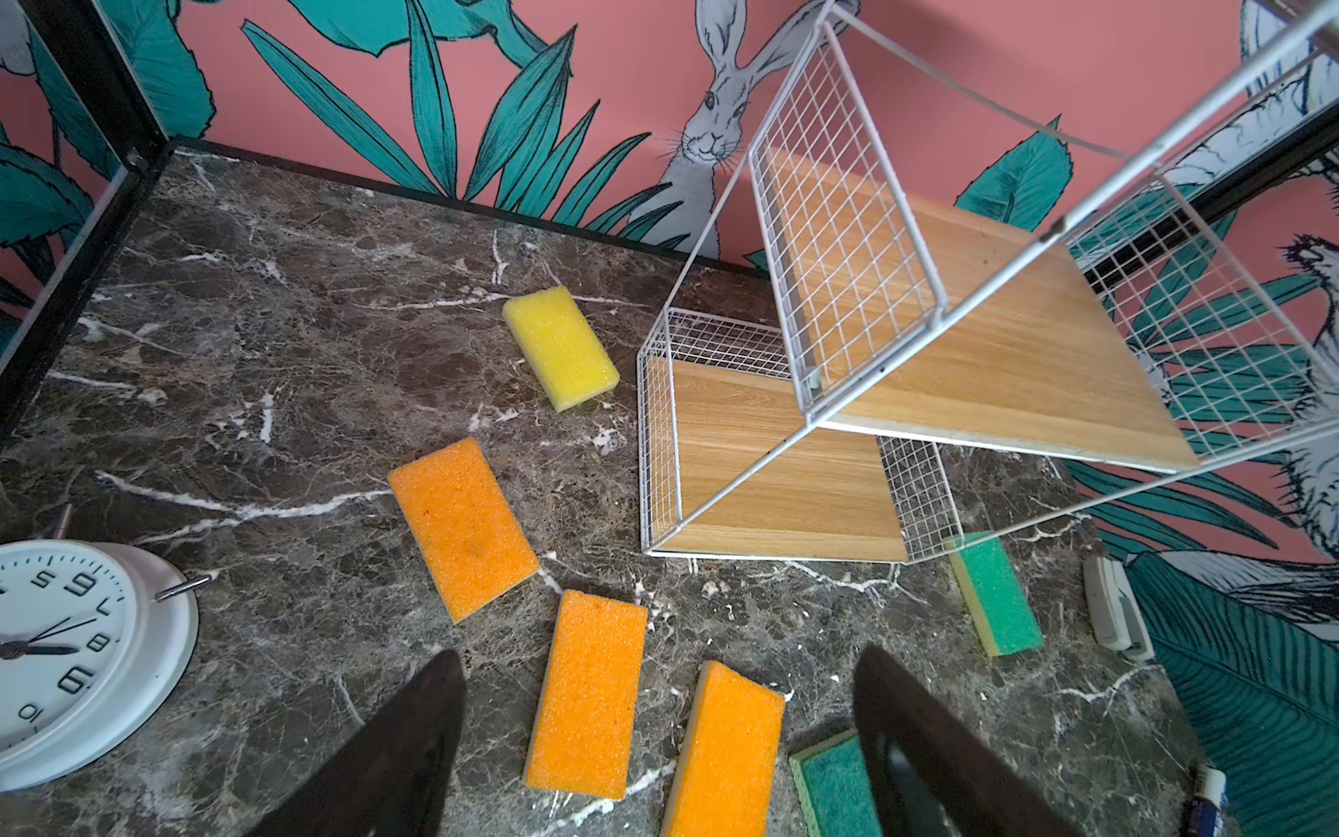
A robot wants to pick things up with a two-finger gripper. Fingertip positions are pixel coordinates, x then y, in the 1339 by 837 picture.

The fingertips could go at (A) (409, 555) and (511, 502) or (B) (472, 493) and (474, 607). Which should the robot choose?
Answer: A

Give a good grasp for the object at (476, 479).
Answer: [[404, 559], [515, 499]]

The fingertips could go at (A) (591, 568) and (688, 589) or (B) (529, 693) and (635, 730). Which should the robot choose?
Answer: B

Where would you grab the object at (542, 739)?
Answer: [[528, 677], [643, 697]]

